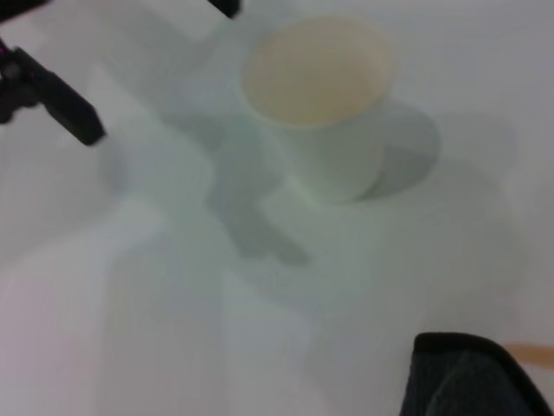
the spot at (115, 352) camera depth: 11.8 inches
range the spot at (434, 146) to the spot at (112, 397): 9.2 inches
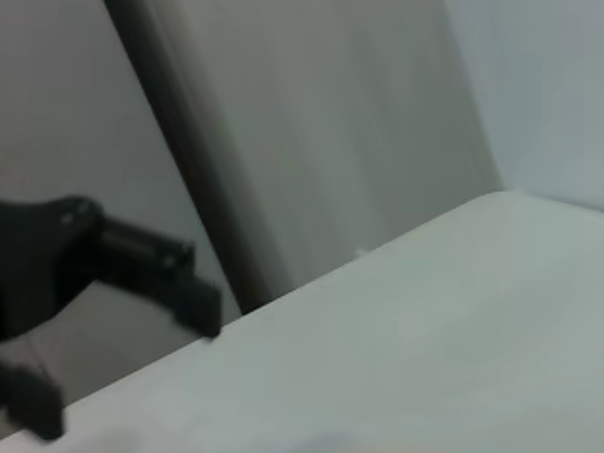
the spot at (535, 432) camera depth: 22.6 inches
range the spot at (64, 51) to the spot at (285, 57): 21.0 inches
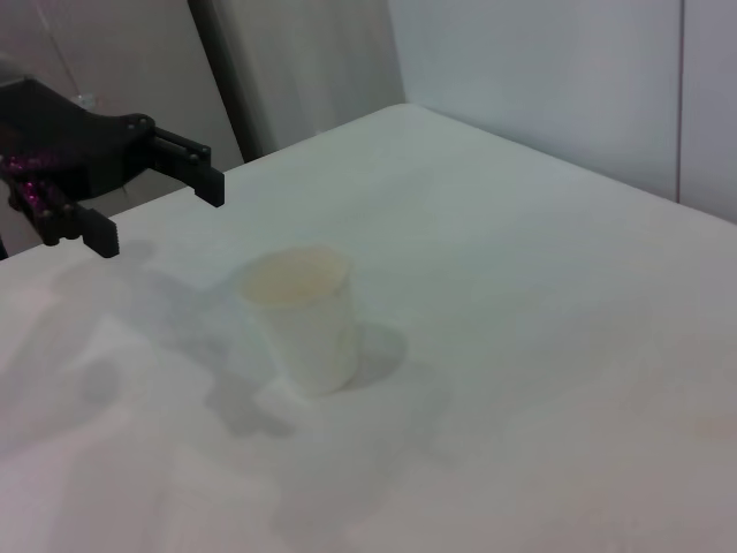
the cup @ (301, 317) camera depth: 16.7 inches
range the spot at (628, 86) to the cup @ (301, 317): 13.5 inches
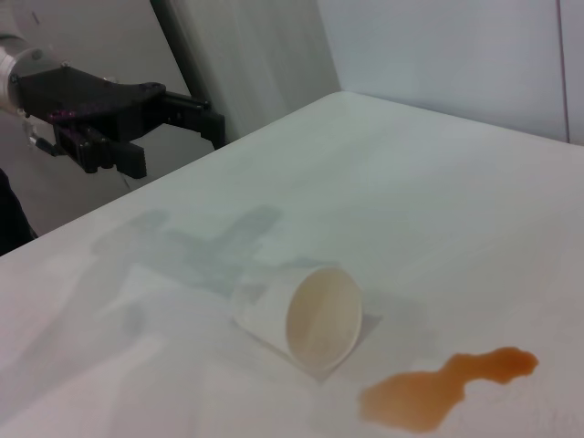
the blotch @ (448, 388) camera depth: 14.2 inches
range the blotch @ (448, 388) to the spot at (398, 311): 3.4 inches
